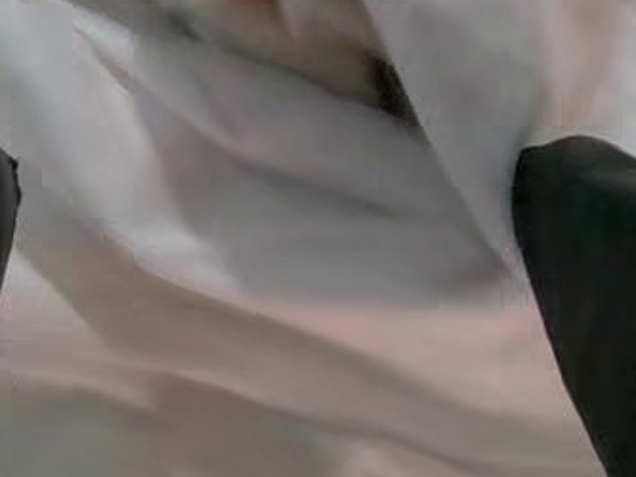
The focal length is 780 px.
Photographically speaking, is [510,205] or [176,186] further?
[176,186]

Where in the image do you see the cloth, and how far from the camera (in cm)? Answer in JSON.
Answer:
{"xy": [275, 81], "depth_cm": 12.3}

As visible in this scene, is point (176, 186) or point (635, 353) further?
point (176, 186)

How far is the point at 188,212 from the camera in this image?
12.7cm

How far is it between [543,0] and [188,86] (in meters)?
0.062

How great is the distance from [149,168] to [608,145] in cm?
7.2

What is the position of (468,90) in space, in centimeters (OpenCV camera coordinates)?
(1.8, -1.8, 9.5)

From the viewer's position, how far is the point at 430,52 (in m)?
0.093

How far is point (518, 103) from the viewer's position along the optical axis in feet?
0.318

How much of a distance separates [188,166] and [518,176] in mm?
58

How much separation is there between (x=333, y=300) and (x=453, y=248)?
19mm

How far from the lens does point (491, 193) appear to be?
3.86 inches

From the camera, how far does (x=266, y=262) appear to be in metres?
0.121

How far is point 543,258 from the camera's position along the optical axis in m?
0.094

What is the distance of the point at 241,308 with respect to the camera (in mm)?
125

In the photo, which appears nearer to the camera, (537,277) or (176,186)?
(537,277)

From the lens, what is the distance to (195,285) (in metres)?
0.126

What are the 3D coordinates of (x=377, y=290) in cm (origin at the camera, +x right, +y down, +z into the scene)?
(0.8, 0.7, 11.3)
